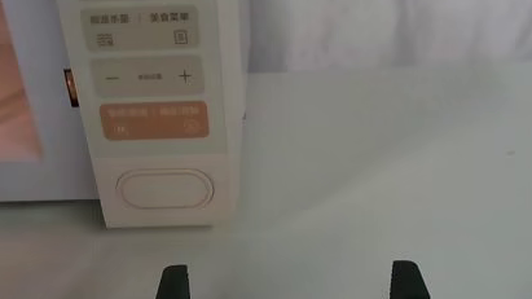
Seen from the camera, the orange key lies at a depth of 28 cm.
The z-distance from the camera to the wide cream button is 30 cm.
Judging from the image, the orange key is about 6 cm long.
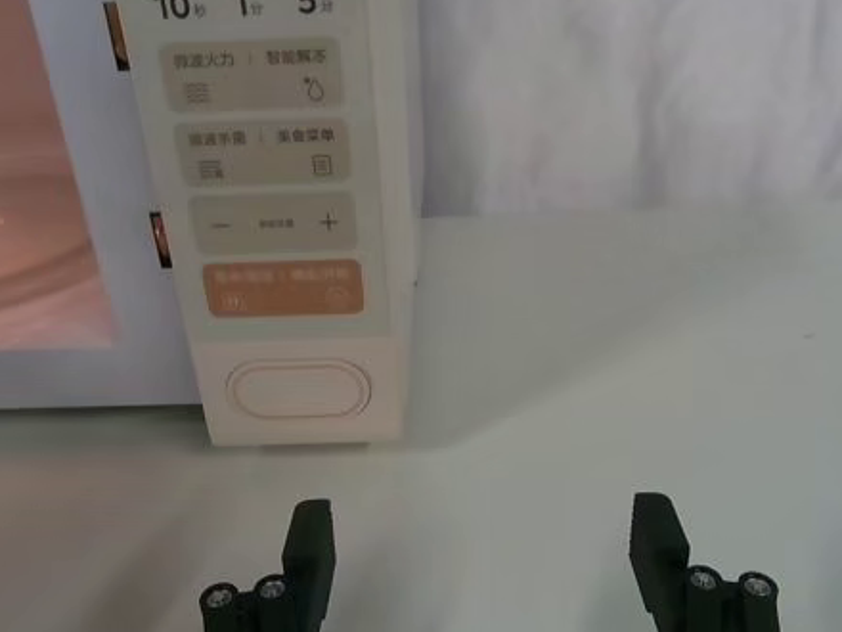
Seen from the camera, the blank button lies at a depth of 30 cm.
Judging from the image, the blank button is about 6 cm long.
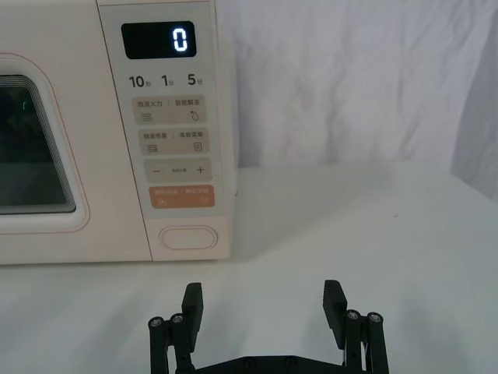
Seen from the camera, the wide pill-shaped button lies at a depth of 30 cm.
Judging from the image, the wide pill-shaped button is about 6 cm long.
